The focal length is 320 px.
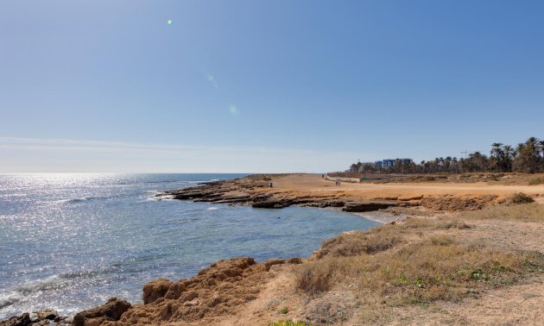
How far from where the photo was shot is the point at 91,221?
40.1 m

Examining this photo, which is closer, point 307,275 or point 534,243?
point 307,275

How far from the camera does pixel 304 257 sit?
18.6 meters

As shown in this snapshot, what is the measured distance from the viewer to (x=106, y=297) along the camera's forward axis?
47.3ft

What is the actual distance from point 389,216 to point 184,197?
4668 centimetres

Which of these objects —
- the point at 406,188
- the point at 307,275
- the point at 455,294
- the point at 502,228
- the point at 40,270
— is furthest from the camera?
the point at 406,188

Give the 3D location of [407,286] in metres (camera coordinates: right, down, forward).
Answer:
(3.44, 3.15, 8.03)

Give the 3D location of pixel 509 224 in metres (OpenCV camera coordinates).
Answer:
(11.99, 3.12, 15.98)

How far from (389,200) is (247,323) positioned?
3556cm

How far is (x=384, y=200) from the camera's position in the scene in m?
40.2

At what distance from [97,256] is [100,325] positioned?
45.0ft

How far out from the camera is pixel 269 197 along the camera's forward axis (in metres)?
53.6

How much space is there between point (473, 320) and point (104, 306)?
11248 millimetres

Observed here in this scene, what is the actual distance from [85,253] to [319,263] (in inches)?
806

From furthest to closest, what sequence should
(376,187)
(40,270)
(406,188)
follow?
(376,187) > (406,188) > (40,270)

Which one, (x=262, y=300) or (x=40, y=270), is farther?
(x=40, y=270)

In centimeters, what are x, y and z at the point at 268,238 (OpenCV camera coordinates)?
(-24, 593, 2477)

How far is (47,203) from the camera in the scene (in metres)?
67.8

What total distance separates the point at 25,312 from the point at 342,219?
26538mm

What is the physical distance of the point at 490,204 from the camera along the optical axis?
29.7 metres

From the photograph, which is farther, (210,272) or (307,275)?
(210,272)

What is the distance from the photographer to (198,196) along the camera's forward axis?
6756cm

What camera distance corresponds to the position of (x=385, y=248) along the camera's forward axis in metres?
12.5
